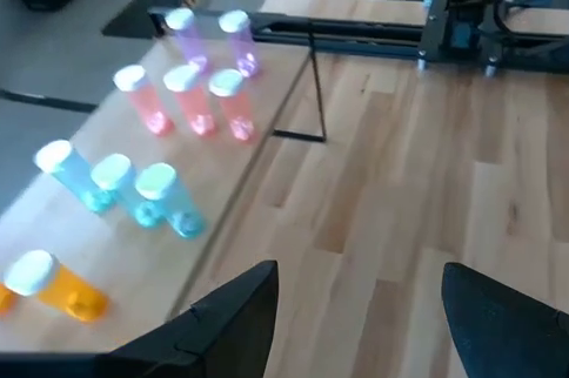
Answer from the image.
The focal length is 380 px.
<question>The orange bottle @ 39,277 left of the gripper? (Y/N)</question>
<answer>Y</answer>
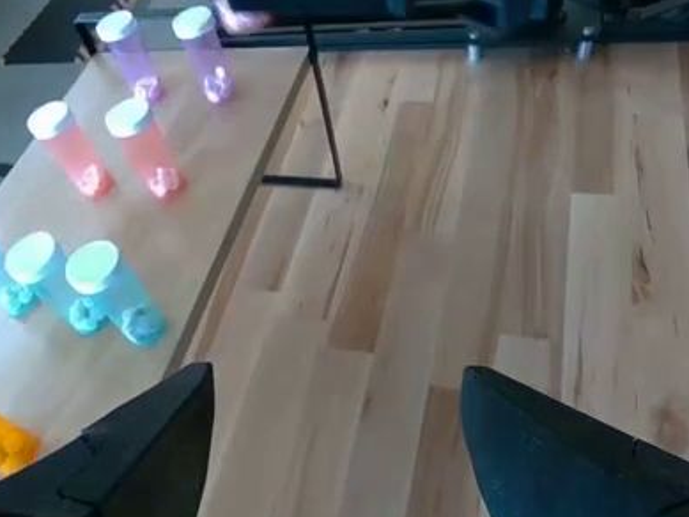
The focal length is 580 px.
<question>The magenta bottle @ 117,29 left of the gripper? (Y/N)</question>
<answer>Y</answer>
